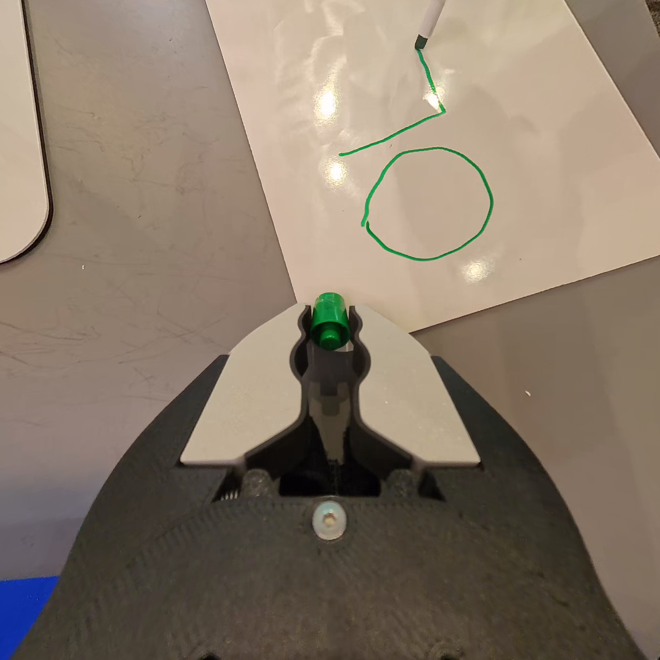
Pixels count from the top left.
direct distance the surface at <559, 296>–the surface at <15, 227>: 301 mm
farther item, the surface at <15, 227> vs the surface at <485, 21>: the surface at <485, 21>
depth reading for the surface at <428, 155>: 165 mm
